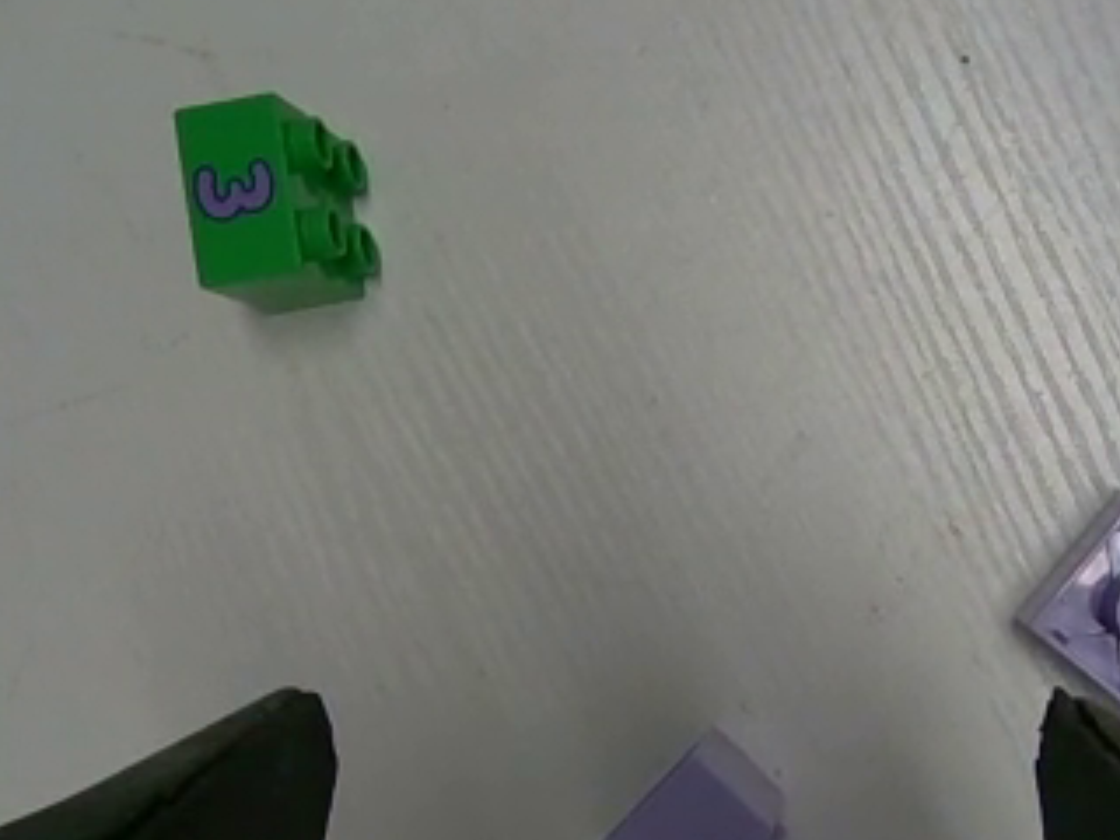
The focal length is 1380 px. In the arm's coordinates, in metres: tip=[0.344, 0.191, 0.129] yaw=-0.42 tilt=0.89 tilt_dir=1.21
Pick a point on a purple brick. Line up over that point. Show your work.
Purple brick: at (705, 834)
Where the gripper would land: (752, 657)
Gap right in the image ≈ -0.006 m
Gap up in the image ≈ -0.029 m
Image right, in the arm's axes = (cos(yaw), sin(yaw)) = (cos(-0.42), sin(-0.42)) = (0.913, -0.408)
Image up, in the arm's axes = (-sin(yaw), cos(yaw)) = (0.408, 0.913)
Move = gap right * image right + gap up * image up = -0.006 * (0.913, -0.408) + (-0.029) * (0.408, 0.913) = (-0.017, -0.024) m
Goal = tip + move = (0.344, 0.191) + (-0.017, -0.024) = (0.327, 0.167) m
Distance to move = sqrt((-0.017)^2 + (-0.024)^2) = 0.029 m
Lined up before the move (within 0.02 m)? 0.029 >= 0.02, so no
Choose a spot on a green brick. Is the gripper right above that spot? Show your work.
Green brick: at (274, 183)
Where the gripper would land: (752, 657)
Gap right in the image ≈ -0.081 m
Gap up in the image ≈ 0.083 m
Image right, in the arm's axes = (cos(yaw), sin(yaw)) = (cos(-0.42), sin(-0.42)) = (0.913, -0.408)
Image up, in the arm's axes = (-sin(yaw), cos(yaw)) = (0.408, 0.913)
Move = gap right * image right + gap up * image up = -0.081 * (0.913, -0.408) + 0.083 * (0.408, 0.913) = (-0.040, 0.109) m
Goal = tip + move = (0.344, 0.191) + (-0.040, 0.109) = (0.304, 0.300) m
Distance to move = sqrt((-0.040)^2 + 0.109^2) = 0.116 m
Lined up (within 0.02 m)? 0.116 >= 0.02, so no
